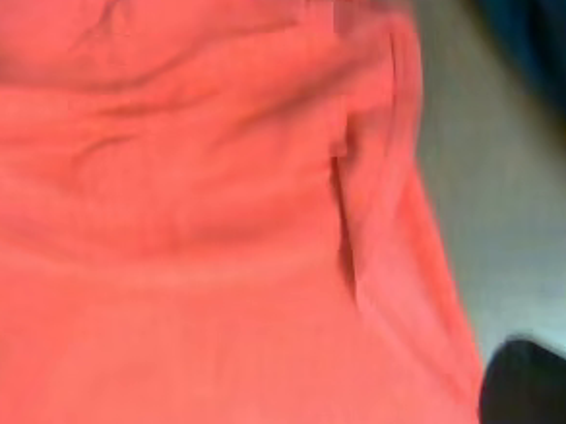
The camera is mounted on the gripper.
Could you estimate how far point (74, 47) is from the camera?
a) 24.9 centimetres
b) 36.5 centimetres
c) 53.5 centimetres
b) 36.5 centimetres
Quick one: depth of point (433, 392)?
a) 34.3 centimetres
b) 16.8 centimetres
a) 34.3 centimetres
what depth is point (231, 113) at
a) 63.0 centimetres
b) 36.2 centimetres
b) 36.2 centimetres
What's the distance from my viewpoint to point (126, 212)?
a) 36.3 centimetres
b) 20.2 centimetres
c) 65.2 centimetres
a) 36.3 centimetres
Not the pixel distance, the real one: how far is point (231, 113) from point (74, 47)?
a) 14.8 centimetres
b) 21.0 centimetres
c) 10.5 centimetres
c) 10.5 centimetres
